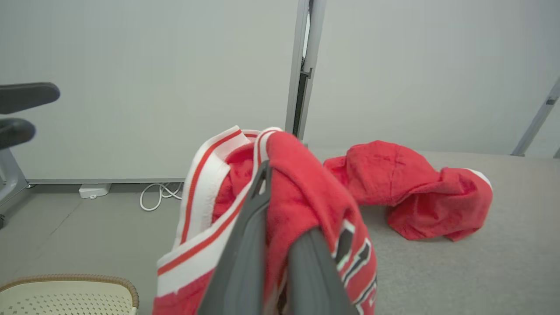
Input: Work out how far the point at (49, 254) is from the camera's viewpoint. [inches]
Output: Around 22.9 inches.
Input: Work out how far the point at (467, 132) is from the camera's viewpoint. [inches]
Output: Around 34.3 inches.
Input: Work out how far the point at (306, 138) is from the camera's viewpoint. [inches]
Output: Around 31.6 inches.
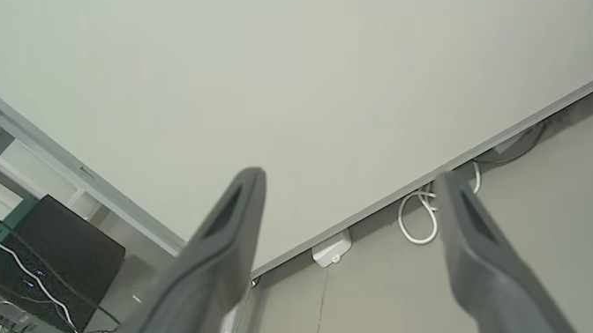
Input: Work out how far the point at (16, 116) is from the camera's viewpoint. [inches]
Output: Around 34.8 inches.
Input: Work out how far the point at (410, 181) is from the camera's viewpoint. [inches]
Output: Around 33.2 inches.
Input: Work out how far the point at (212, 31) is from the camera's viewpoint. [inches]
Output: Around 28.4 inches.
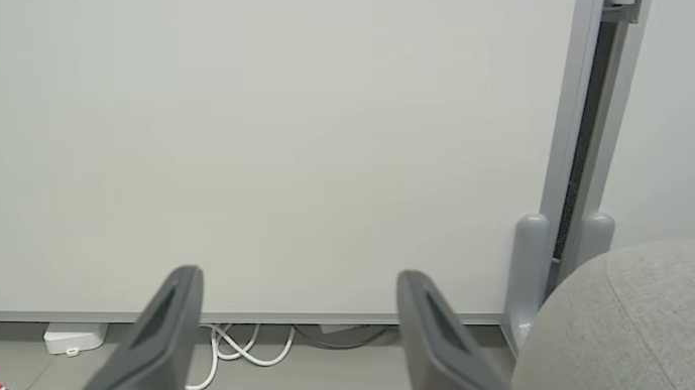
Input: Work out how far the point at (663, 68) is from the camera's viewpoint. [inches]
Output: Around 23.3 inches.
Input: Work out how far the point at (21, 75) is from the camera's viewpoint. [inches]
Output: Around 23.6 inches.
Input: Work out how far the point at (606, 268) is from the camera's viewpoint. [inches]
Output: Around 15.1 inches.
